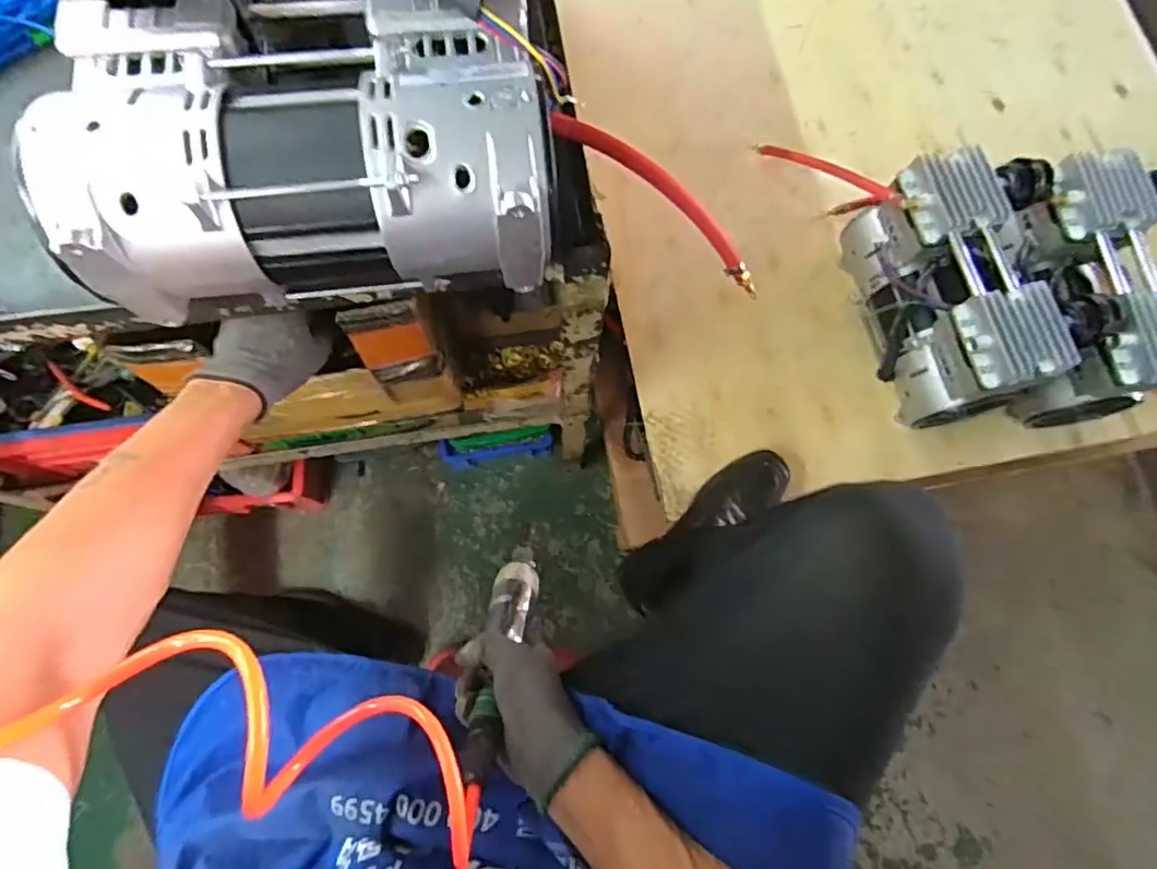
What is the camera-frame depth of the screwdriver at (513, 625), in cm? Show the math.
Opposite edges: (526, 547), (469, 783)
Physical size across the view ≈ 21.0 cm
Size in pixels = √((526 − 469)² + (783 − 547)²) = 243 px
Focal length ≈ 620 px
Depth = focal length × physical size ÷ size in pixels = 620 × 21.0 ÷ 243 = 53.6 cm
